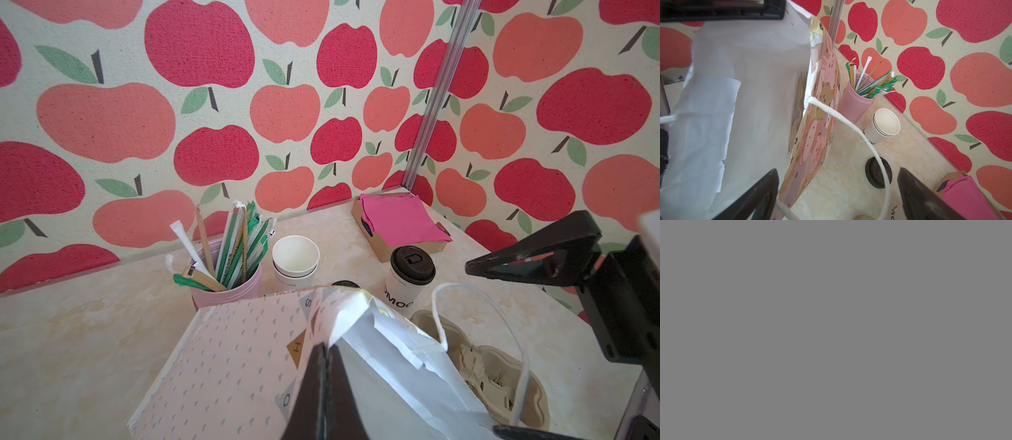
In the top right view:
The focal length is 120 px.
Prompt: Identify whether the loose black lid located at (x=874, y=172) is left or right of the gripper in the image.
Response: right

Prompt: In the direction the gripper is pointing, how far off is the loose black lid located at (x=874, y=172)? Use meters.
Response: 0.192 meters

